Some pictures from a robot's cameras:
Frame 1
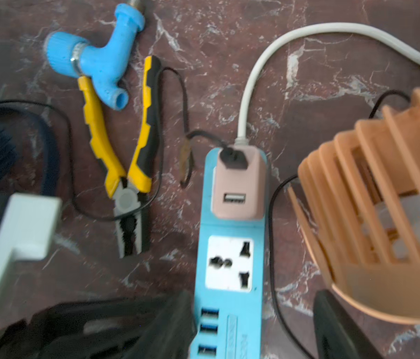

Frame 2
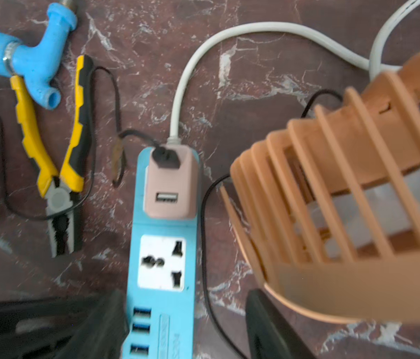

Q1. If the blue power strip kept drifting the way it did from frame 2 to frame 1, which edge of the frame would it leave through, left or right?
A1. right

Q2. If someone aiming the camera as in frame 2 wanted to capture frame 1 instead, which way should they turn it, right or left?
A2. left

